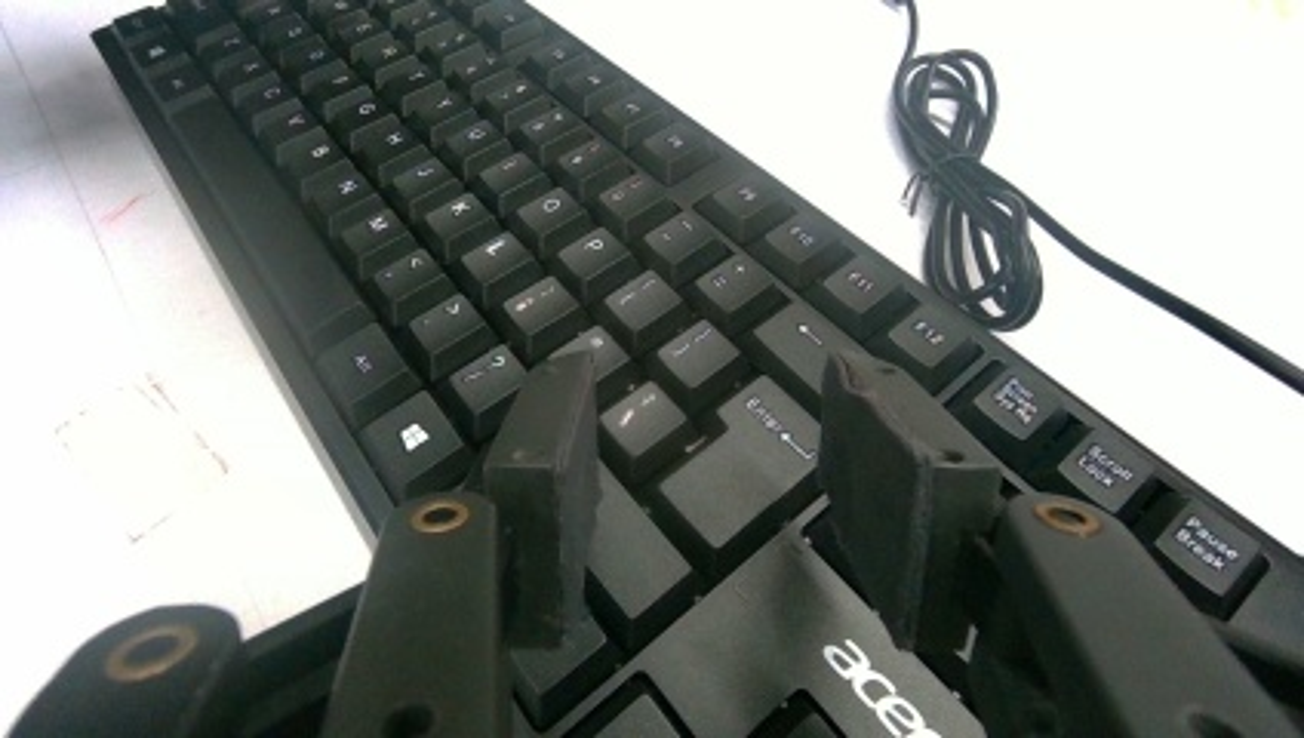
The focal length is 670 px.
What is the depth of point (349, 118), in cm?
19.5
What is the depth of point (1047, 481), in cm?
12.6
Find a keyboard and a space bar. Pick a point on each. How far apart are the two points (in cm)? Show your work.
Keyboard: pixel (472, 213), depth ≈ 16.9 cm
Space bar: pixel (309, 287), depth ≈ 16.1 cm
Offset in the image plane ≈ 4.2 cm
Depth offset = 16.9 - 16.1 = 0.8 cm
Straight-line distance = sqrt(offset in the image plane^2 + depth offset^2) = sqrt(4.2^2 + 0.8^2) = 4.3 cm
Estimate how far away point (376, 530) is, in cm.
13.0
